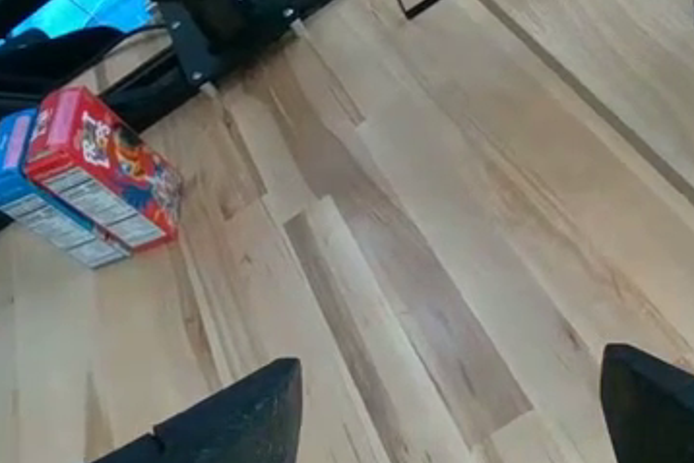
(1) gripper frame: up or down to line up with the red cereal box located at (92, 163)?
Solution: Down.
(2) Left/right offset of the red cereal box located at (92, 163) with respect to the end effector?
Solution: Left 236 mm.
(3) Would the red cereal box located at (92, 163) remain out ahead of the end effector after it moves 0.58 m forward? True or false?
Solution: False.
